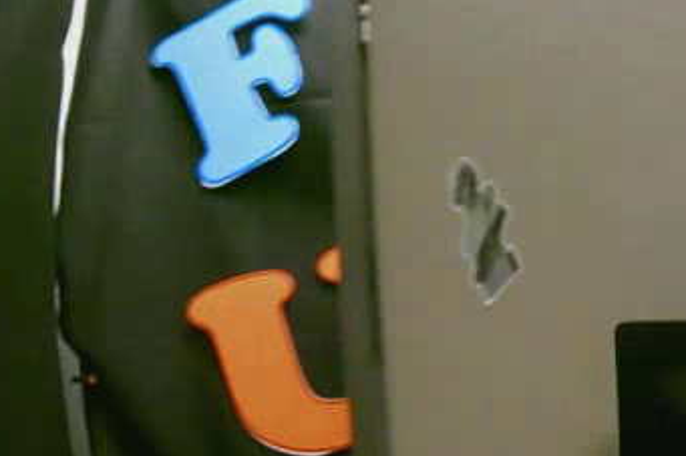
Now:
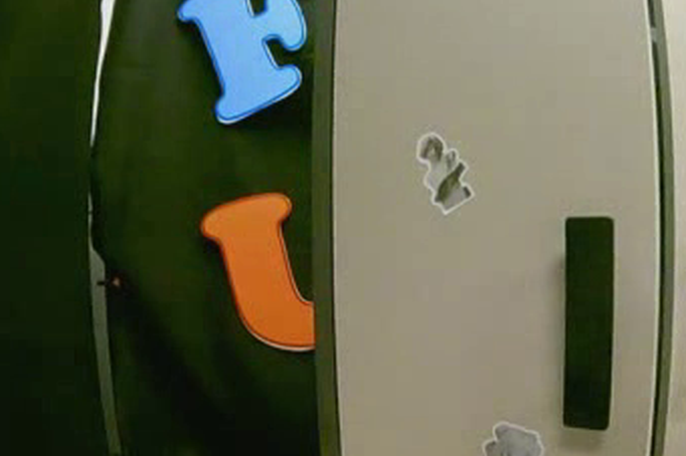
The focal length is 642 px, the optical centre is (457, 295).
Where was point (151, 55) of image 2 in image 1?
[121, 107]
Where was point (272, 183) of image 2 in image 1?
[270, 258]
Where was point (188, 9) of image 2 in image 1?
[162, 52]
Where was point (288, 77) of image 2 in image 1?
[284, 128]
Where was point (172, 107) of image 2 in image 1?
[146, 169]
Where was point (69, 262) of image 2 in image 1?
[35, 352]
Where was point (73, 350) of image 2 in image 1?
out of view
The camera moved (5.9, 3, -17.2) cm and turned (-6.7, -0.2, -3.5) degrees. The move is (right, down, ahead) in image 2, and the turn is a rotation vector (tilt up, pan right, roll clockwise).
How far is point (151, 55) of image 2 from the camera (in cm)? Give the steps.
In image 1: (121, 107)
Lens distortion: too large to triangulate
Depth by eye ≈ 96.8 cm
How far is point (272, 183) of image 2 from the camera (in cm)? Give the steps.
In image 1: (270, 258)
Lens distortion: too large to triangulate
Depth by eye ≈ 102.6 cm
